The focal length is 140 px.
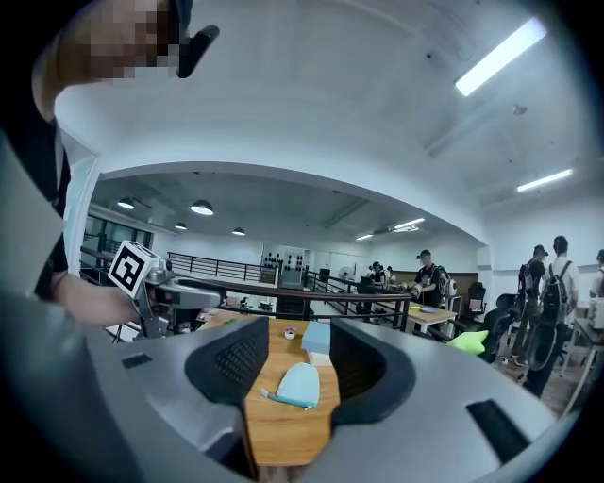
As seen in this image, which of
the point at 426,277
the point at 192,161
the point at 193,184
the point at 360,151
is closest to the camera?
the point at 192,161

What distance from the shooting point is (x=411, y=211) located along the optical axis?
1.705 metres

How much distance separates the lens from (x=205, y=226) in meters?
5.725

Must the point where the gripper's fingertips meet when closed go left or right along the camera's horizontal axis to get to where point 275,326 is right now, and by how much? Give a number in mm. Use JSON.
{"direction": "left", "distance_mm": 192}

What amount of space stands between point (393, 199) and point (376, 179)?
321mm

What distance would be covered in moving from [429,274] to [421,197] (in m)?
1.241

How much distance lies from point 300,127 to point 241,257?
599.0cm

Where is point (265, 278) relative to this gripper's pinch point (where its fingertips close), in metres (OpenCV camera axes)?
(-1.820, 1.491, 6.750)

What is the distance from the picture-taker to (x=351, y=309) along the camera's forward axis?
2.786 meters

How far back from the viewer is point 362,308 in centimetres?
246.8

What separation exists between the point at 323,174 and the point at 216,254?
6350mm

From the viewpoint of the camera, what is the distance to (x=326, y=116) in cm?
148.0

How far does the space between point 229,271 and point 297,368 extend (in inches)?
262.17

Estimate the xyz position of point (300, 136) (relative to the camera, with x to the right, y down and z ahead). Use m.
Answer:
(-0.022, -1.266, 1.375)

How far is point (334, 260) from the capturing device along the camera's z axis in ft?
20.281

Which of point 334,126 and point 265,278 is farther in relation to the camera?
point 265,278

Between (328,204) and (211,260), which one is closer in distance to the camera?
(328,204)

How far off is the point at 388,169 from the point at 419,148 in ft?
3.880

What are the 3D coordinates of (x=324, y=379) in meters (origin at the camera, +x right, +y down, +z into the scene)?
(0.092, 0.561, 0.472)

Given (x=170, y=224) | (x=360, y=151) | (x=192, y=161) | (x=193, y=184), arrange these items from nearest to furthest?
(x=192, y=161)
(x=360, y=151)
(x=193, y=184)
(x=170, y=224)

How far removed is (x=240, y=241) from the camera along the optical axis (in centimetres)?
632.3

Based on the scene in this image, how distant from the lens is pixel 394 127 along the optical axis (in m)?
1.662

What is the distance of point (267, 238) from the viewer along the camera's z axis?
6.224 m

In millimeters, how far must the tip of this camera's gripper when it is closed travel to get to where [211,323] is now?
1020

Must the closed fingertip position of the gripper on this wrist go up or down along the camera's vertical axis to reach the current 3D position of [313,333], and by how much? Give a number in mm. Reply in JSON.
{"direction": "down", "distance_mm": 401}

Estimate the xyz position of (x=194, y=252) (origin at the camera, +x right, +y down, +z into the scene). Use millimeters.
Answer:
(-5039, 216, 5750)

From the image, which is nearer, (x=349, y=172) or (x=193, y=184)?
(x=349, y=172)
